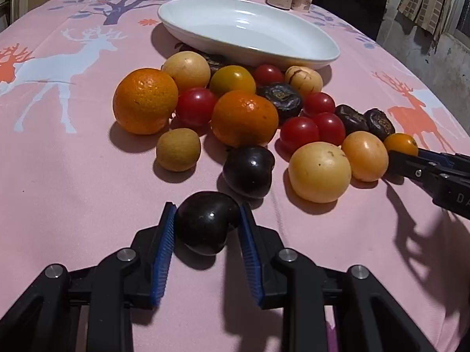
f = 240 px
If the robot collected items in top-down order as shown in the photo, which of the small dark fruit at <206, 217> or the small orange at <243, 117> would be collected earlier? Answer: The small orange.
Sorting by position in the frame with the lowest in the image listed first, which of the small tan fruit at <177, 151> or the small dark fruit at <206, 217> comes first? Answer: The small dark fruit.
